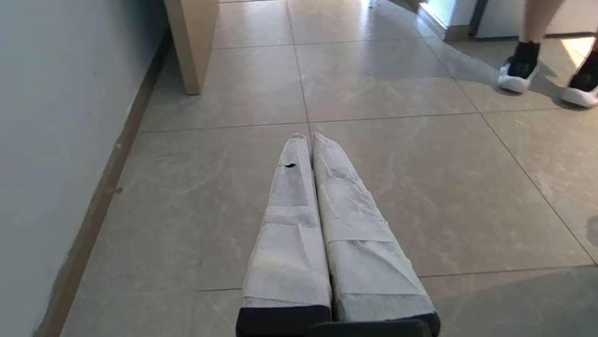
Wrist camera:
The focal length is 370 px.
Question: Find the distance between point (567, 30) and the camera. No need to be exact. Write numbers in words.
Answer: one hundred eighty-one centimetres

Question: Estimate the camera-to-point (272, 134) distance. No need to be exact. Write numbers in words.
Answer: one hundred twenty-seven centimetres

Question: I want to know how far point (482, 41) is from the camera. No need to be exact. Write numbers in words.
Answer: one hundred seventy-nine centimetres

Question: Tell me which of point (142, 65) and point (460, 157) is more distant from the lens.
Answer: point (142, 65)

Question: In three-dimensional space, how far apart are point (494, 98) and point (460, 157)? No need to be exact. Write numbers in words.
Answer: forty-one centimetres

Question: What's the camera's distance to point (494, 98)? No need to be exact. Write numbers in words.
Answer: one hundred forty-three centimetres

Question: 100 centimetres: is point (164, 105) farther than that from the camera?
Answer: yes

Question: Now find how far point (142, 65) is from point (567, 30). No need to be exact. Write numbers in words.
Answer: one hundred ninety-five centimetres

